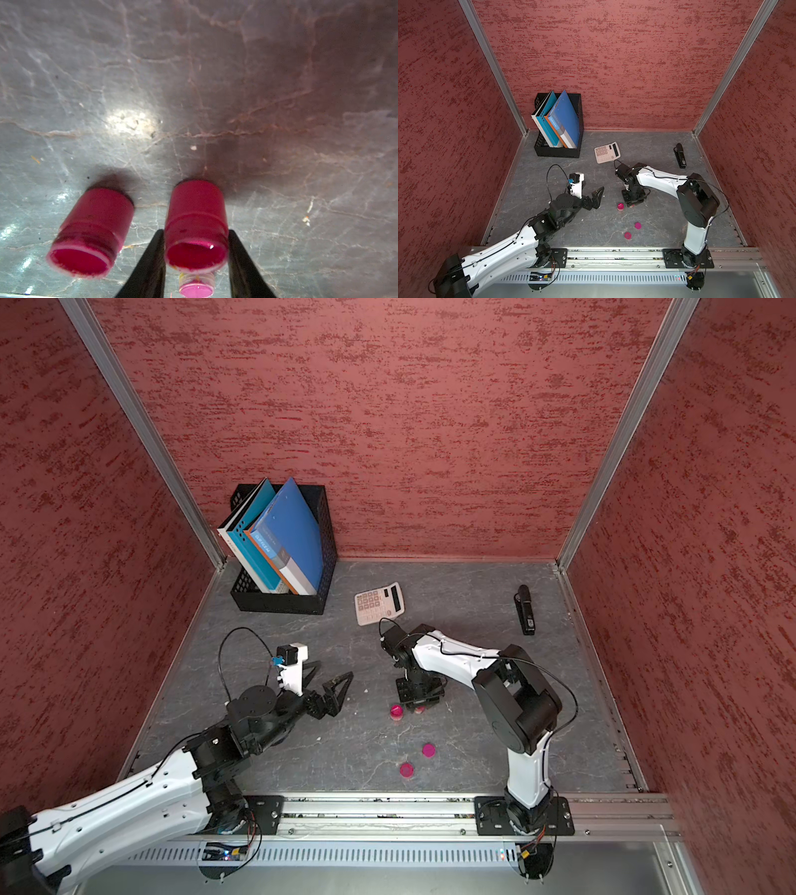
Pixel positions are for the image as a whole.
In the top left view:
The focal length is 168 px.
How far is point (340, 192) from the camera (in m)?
0.102
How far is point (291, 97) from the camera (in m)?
0.072
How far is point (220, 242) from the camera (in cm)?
7.8
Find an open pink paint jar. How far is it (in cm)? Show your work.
Pixel: (195, 206)
Edge pixels: (164, 226), (228, 226)
Size in pixels = 228 − 164 = 64 px
True size ≈ 3.1 cm
Depth = focal length × true size ÷ size in pixels = 168 × 3.1 ÷ 64 = 8.1 cm
